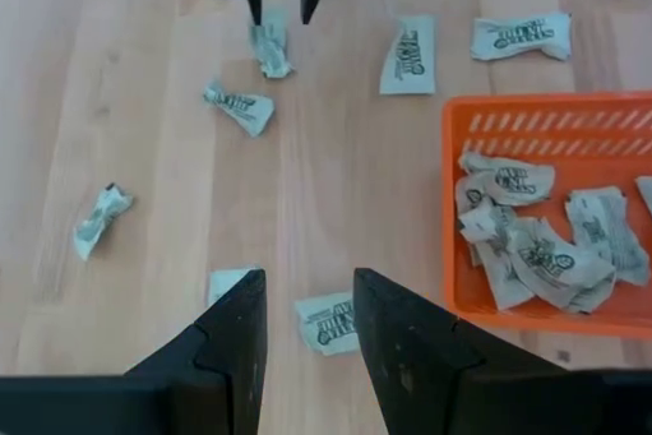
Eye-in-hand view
lateral and vertical fingertip move to the orange bin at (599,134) - right: 16.6 centimeters / up: 1.8 centimeters
the orange bin along-axis offset from fingertips - 12.3 centimeters
